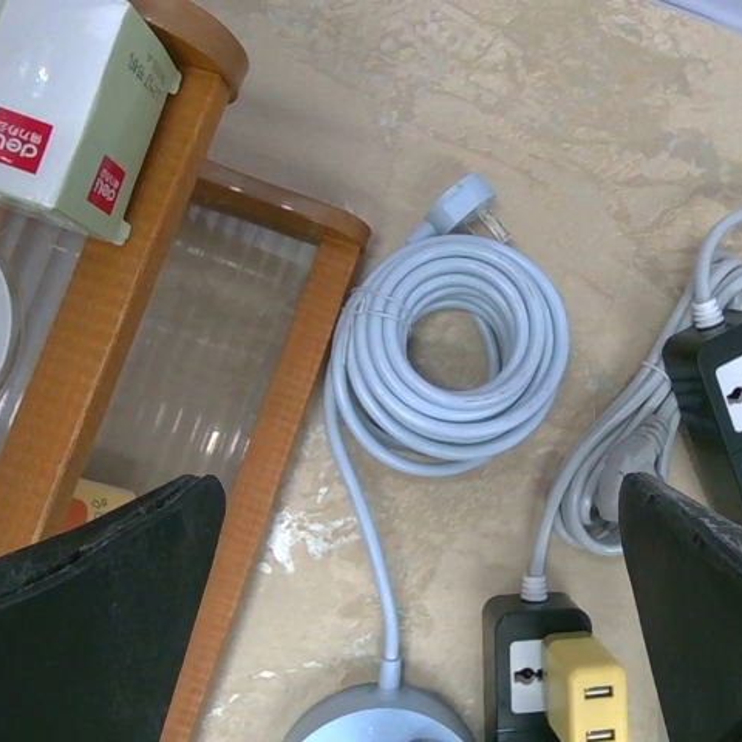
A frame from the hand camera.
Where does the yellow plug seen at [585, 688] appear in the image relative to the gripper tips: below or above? In the image, the yellow plug seen at [585, 688] is below the gripper tips.
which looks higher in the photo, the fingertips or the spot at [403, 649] In the photo, the fingertips appear higher than the spot at [403, 649].
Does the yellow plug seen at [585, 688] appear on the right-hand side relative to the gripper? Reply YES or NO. YES
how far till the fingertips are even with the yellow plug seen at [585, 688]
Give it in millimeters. Still 8 millimeters.
